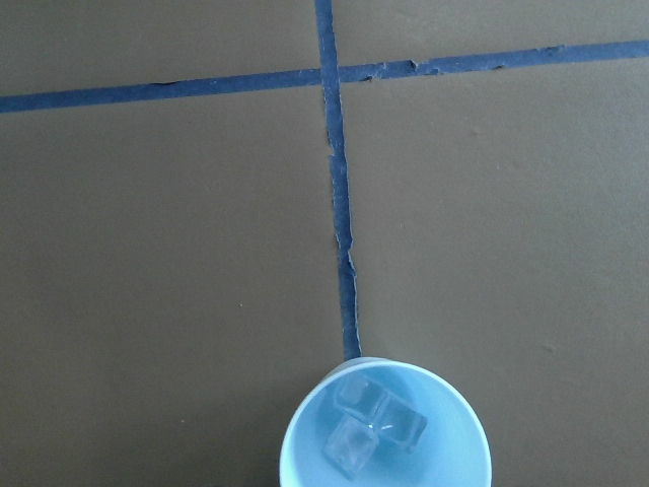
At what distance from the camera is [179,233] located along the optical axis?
0.264 metres

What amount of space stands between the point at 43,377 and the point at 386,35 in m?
0.274

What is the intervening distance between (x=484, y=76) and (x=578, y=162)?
0.072 metres

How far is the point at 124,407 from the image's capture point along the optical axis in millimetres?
256

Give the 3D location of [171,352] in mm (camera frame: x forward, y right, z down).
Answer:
(258, -85, 61)

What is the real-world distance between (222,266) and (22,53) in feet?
0.572

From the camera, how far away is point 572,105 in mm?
268

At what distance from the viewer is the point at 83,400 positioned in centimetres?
25.7

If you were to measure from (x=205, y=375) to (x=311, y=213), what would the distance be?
107mm

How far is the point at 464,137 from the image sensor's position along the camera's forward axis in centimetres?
26.7

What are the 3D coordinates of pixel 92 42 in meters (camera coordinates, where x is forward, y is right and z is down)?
(0.275, -0.137, -0.118)

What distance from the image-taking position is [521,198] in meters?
0.264

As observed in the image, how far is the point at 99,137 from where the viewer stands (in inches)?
10.62

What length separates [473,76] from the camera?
0.887 feet

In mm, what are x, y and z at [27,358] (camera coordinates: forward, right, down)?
(259, -165, 65)

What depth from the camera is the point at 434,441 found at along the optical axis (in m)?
0.227

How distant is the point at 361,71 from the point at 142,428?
0.234 meters

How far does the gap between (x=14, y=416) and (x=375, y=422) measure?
0.197 m
